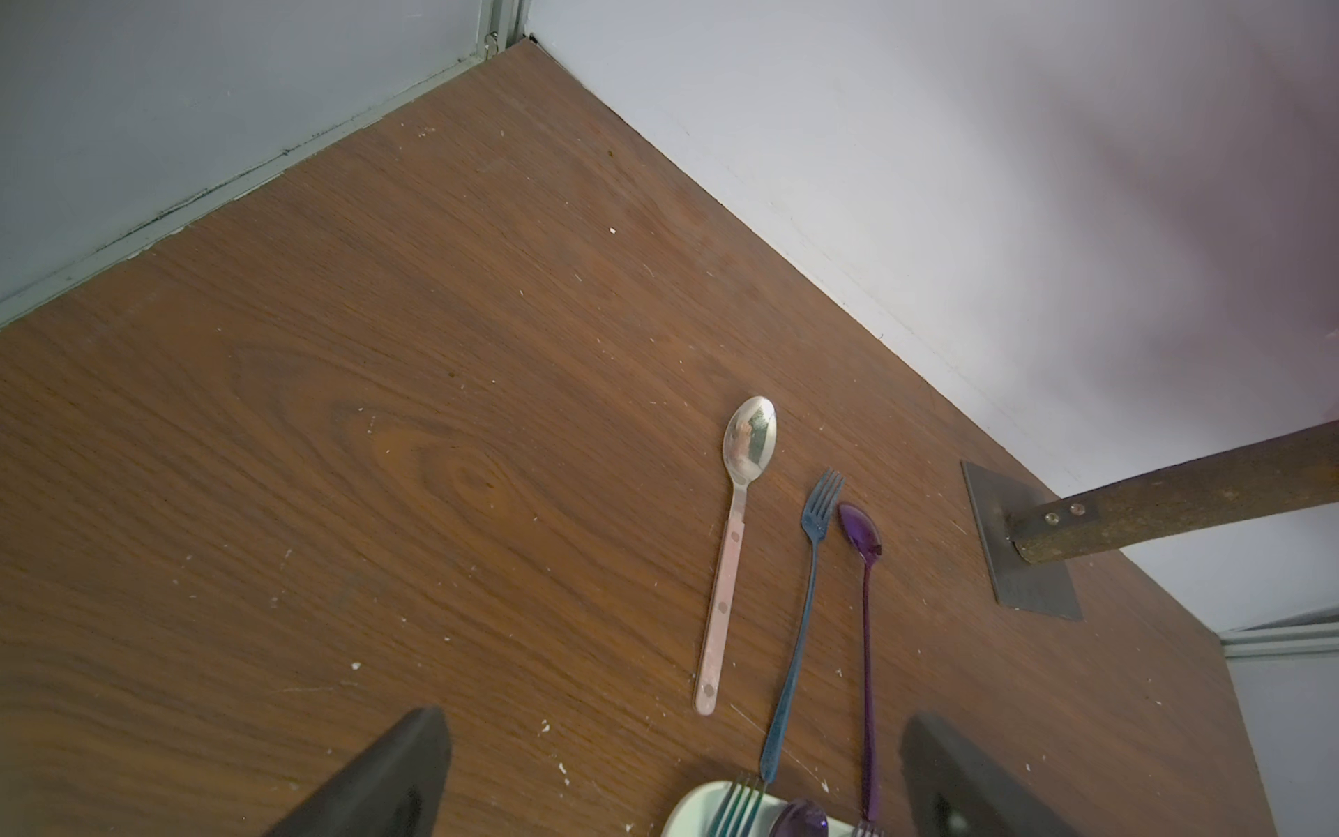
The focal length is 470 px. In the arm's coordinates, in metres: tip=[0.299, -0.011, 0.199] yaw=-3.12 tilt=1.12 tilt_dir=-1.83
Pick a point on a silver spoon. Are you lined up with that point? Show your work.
Silver spoon: pixel (750, 431)
Where the gripper would land if it went straight down: (485, 757)
Error right in the image ≈ 0.151 m
Error up in the image ≈ 0.204 m
Image right, in the arm's axes = (cos(yaw), sin(yaw)) = (cos(-3.12), sin(-3.12)) = (-1.000, -0.022)
Image up, in the arm's axes = (-sin(yaw), cos(yaw)) = (0.022, -1.000)
Move = error right × image right + error up × image up = 0.151 × (-1.000, -0.022) + 0.204 × (0.022, -1.000) = (-0.147, -0.207) m
Target = tip + move = (0.299, -0.011) + (-0.147, -0.207) = (0.152, -0.218) m
Length of the move = √((-0.147)² + (-0.207)²) = 0.254 m
Lined up (within 0.02 m)? 0.254 ≥ 0.02, so no
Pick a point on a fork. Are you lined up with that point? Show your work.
Fork: pixel (816, 518)
Where the gripper would land if it went straight down: (485, 757)
Error right in the image ≈ 0.228 m
Error up in the image ≈ 0.160 m
Image right, in the arm's axes = (cos(yaw), sin(yaw)) = (cos(-3.12), sin(-3.12)) = (-1.000, -0.022)
Image up, in the arm's axes = (-sin(yaw), cos(yaw)) = (0.022, -1.000)
Move = error right × image right + error up × image up = 0.228 × (-1.000, -0.022) + 0.160 × (0.022, -1.000) = (-0.224, -0.165) m
Target = tip + move = (0.299, -0.011) + (-0.224, -0.165) = (0.075, -0.176) m
Length of the move = √((-0.224)² + (-0.165)²) = 0.278 m
Lined up (within 0.02 m)? 0.278 ≥ 0.02, so no
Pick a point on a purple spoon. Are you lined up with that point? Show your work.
Purple spoon: pixel (862, 533)
Where the gripper would land if it went straight down: (485, 757)
Error right in the image ≈ 0.267 m
Error up in the image ≈ 0.152 m
Image right, in the arm's axes = (cos(yaw), sin(yaw)) = (cos(-3.12), sin(-3.12)) = (-1.000, -0.022)
Image up, in the arm's axes = (-sin(yaw), cos(yaw)) = (0.022, -1.000)
Move = error right × image right + error up × image up = 0.267 × (-1.000, -0.022) + 0.152 × (0.022, -1.000) = (-0.264, -0.158) m
Target = tip + move = (0.299, -0.011) + (-0.264, -0.158) = (0.035, -0.169) m
Length of the move = √((-0.264)² + (-0.158)²) = 0.308 m
Lined up (within 0.02 m)? 0.308 ≥ 0.02, so no
